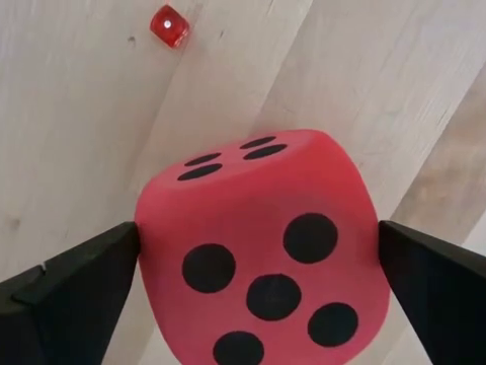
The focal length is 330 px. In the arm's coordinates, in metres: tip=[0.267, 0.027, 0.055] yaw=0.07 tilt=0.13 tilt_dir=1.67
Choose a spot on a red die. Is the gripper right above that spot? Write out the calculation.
Red die: at (257, 248)
Where the gripper would land: (262, 236)
Offset right in the picture ≈ -0.002 m
Offset up in the picture ≈ 0.000 m
Picture right, in the arm's axes = (cos(yaw), sin(yaw)) = (cos(0.07), sin(0.07)) = (0.998, 0.070)
Picture up, in the arm's axes = (-sin(yaw), cos(yaw)) = (-0.070, 0.998)
Move = offset right * picture right + offset up * picture up = -0.002 * (0.998, 0.070) + 0.000 * (-0.070, 0.998) = (-0.002, 0.000) m
Goal = tip + move = (0.267, 0.027) + (-0.002, 0.000) = (0.265, 0.027) m
Length of the move = sqrt((-0.002)^2 + 0.000^2) = 0.002 m
Lined up (within 0.02 m)? 0.002 < 0.02, so yes
